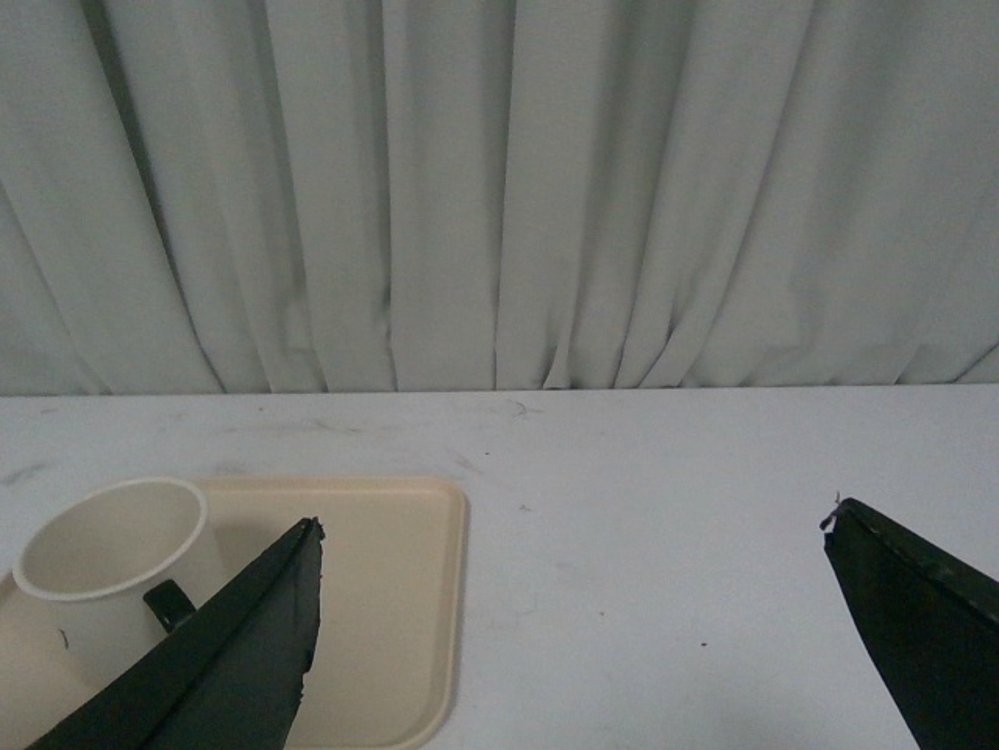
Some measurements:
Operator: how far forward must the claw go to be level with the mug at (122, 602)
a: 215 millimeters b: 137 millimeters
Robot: b: 137 millimeters
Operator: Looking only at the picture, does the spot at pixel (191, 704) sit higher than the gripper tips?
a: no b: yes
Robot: a: no
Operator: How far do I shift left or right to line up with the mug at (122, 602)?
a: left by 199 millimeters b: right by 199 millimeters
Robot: a: left by 199 millimeters
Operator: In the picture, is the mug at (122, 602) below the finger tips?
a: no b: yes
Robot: b: yes
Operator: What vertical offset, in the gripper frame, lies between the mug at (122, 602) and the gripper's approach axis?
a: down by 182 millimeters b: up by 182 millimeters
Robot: a: down by 182 millimeters
